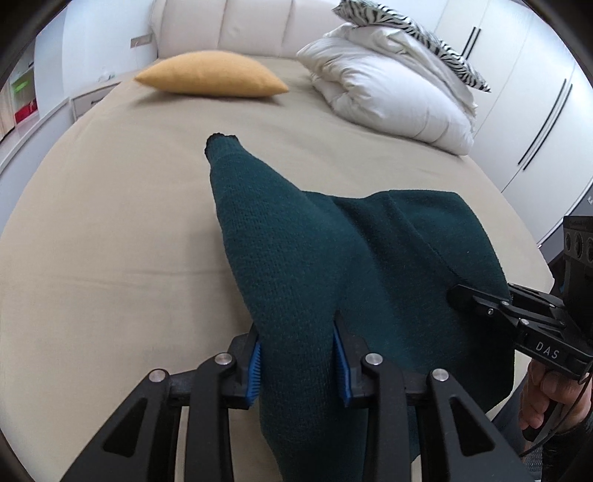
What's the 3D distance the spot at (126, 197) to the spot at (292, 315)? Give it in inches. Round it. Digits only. 12
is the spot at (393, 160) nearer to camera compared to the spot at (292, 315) no
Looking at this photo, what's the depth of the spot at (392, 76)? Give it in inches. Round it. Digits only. 17
